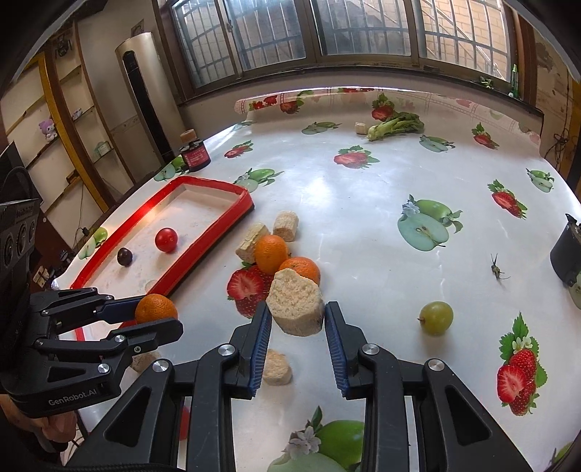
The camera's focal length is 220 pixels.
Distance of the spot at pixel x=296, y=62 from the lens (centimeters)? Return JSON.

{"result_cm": 109.9}

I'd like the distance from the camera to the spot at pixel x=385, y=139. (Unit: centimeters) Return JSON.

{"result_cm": 37.6}

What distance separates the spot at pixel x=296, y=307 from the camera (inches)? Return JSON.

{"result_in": 4.1}

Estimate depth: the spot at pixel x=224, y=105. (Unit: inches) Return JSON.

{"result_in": 57.6}

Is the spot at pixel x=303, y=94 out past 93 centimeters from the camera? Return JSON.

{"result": false}

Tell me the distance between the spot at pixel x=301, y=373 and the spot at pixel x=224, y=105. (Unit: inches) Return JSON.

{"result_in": 75.2}

